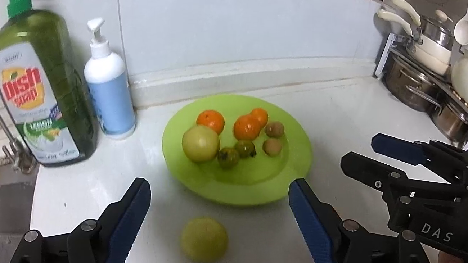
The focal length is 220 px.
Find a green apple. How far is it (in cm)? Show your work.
Position in the image: (201, 142)
Edge pixels: (182, 145), (219, 141)
Size in the image = √((219 - 182)² + (145 - 141)²) = 37 px
Physical size ≈ 4.8 cm
Depth = focal length × physical size / size in the image = 220 × 4.8 / 37 = 28.5 cm
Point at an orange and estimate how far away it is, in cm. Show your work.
Position in the image: (208, 118)
Edge pixels: (199, 114), (224, 125)
Size in the image = √((224 - 199)² + (125 - 114)²) = 27 px
Physical size ≈ 4.0 cm
Depth = focal length × physical size / size in the image = 220 × 4.0 / 27 = 32.6 cm
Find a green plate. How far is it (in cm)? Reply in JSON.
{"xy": [261, 180], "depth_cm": 28.3}
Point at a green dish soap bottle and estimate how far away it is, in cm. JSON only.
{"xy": [41, 87], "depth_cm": 19.1}
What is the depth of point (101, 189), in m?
0.259
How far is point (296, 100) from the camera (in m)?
0.444
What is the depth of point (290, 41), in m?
0.435
